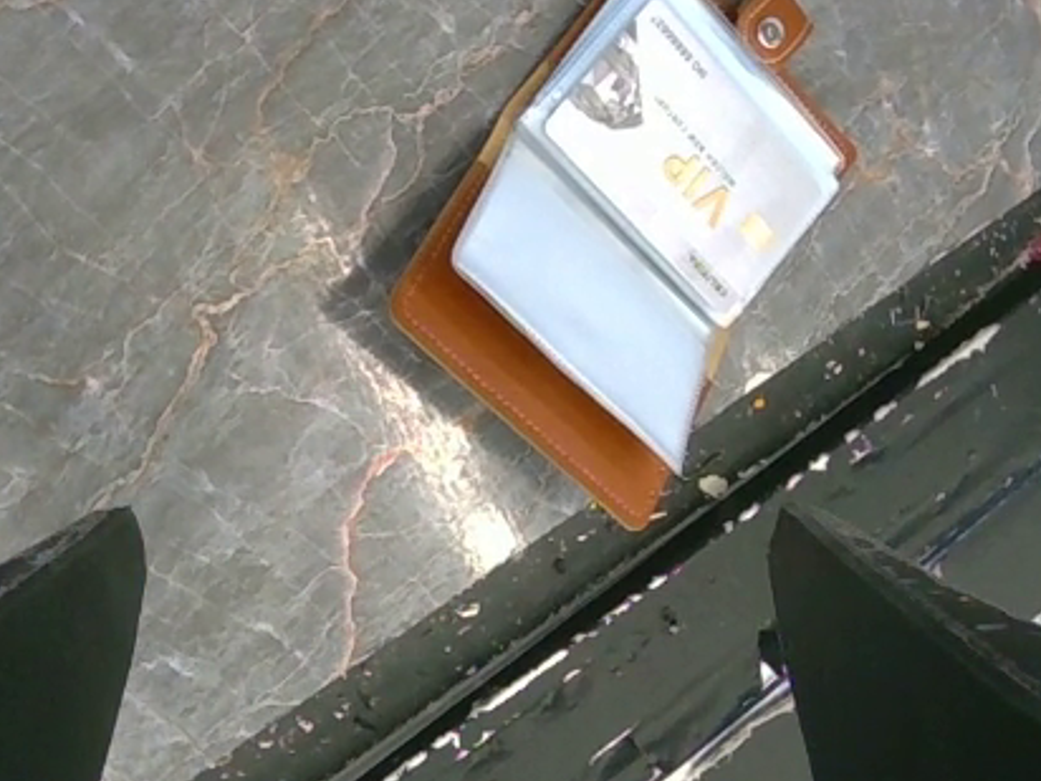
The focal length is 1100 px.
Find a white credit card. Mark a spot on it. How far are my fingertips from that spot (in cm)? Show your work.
Where the fingertips would meet: at (455, 534), depth ≈ 14.9 cm
White credit card: at (663, 130), depth ≈ 33.1 cm
Forward = object depth - fingertip depth = 33.1 - 14.9 = 18.2 cm
Right of the fingertips ≈ 6.0 cm
Down from the fingertips ≈ -10.0 cm
Distance = √(forward² + right² + down²) = √(18.2² + 6.0² + (-10.0)²) = 21.6 cm
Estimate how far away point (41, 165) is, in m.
0.28
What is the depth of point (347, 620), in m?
0.32
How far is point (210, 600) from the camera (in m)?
0.30
